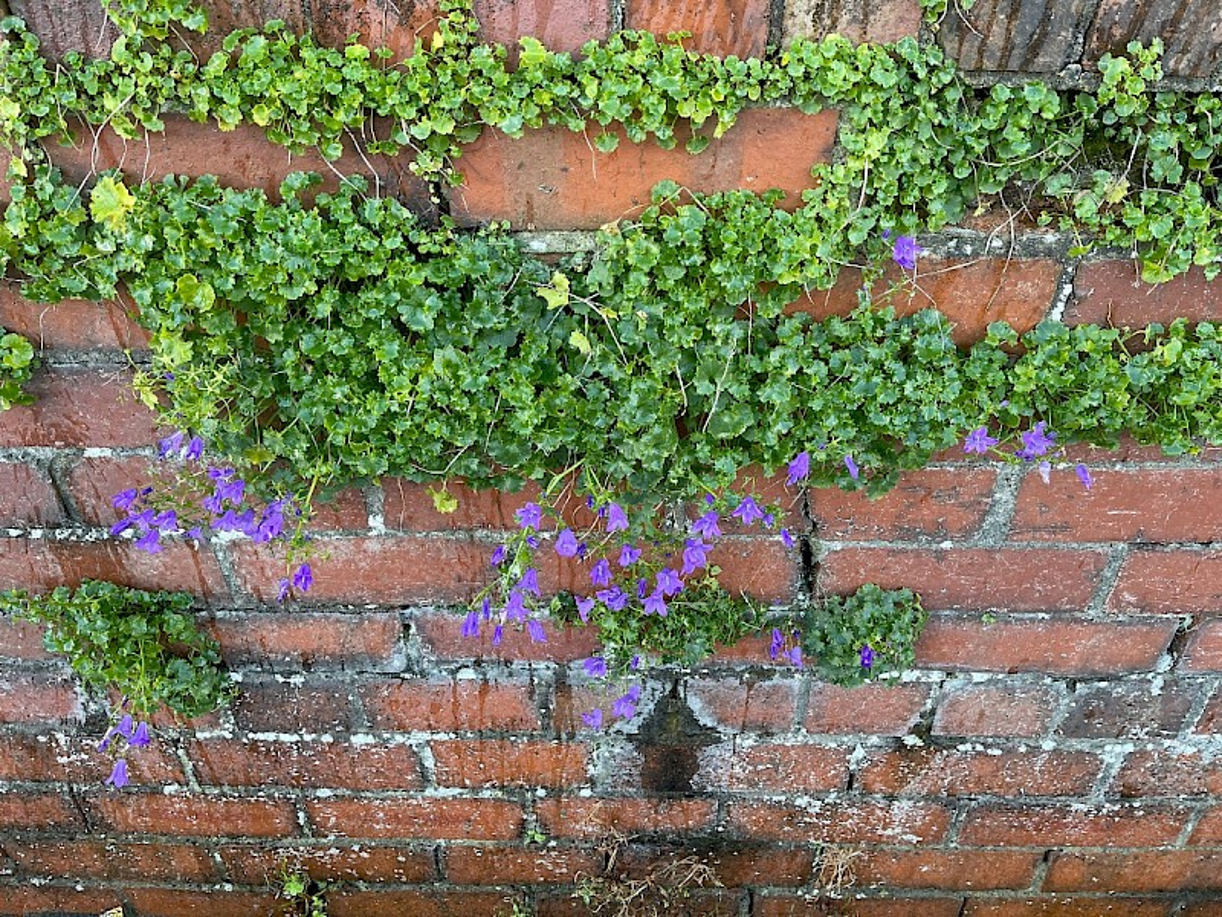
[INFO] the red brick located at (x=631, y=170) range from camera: 79 centimetres
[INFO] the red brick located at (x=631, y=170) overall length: 22 centimetres
